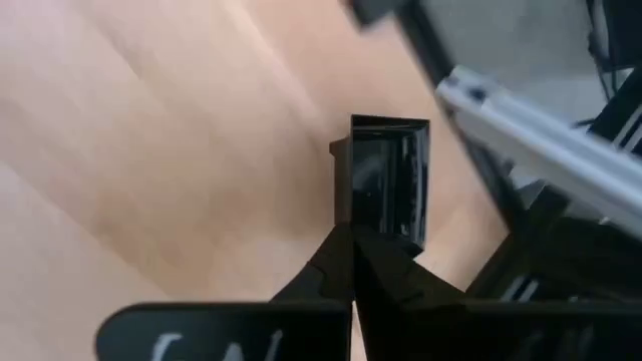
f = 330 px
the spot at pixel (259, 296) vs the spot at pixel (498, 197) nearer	The spot at pixel (259, 296)
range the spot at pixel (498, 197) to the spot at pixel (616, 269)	2.4 inches
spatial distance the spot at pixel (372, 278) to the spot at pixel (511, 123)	4.6 inches
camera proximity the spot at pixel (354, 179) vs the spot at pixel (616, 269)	The spot at pixel (354, 179)
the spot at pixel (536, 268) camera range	7.3 inches
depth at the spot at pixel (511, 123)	5.9 inches
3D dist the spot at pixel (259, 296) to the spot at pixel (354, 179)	2.4 inches
